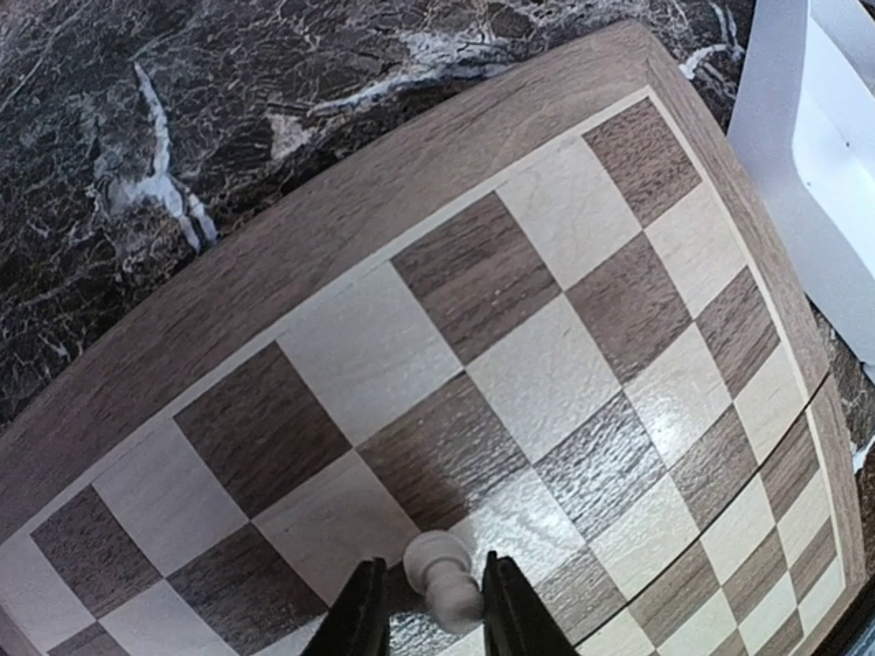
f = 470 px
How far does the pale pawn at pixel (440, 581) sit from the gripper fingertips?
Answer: 0.3 in.
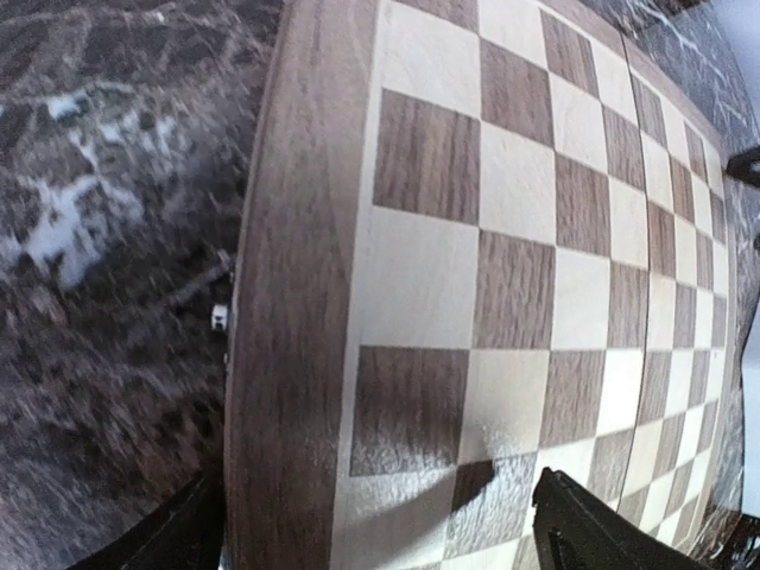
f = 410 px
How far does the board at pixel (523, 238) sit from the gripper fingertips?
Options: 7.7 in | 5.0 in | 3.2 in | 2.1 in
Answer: 3.2 in
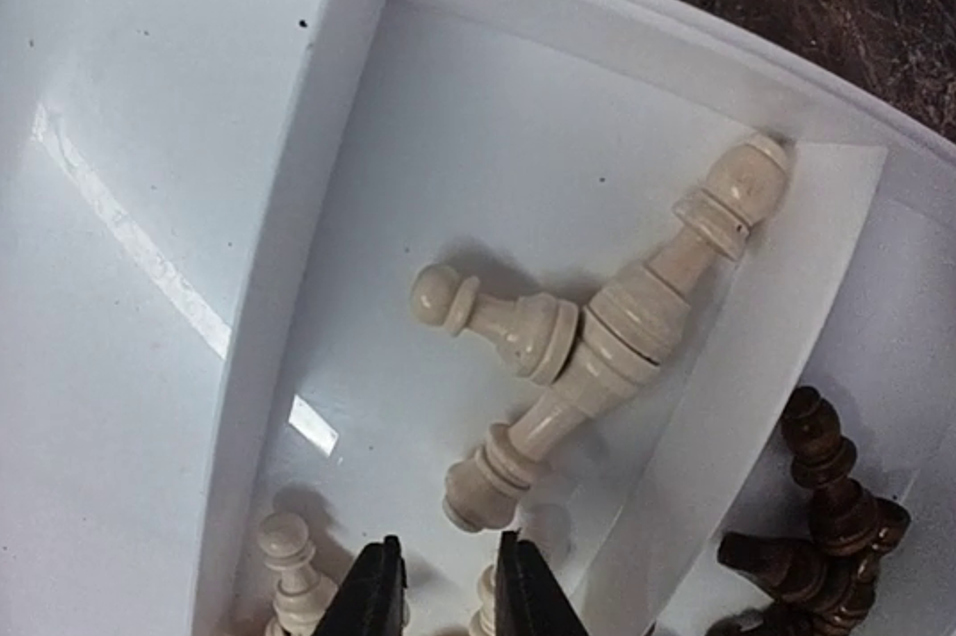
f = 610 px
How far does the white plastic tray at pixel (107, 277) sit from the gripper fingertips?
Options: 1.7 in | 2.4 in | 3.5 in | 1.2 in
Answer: 3.5 in
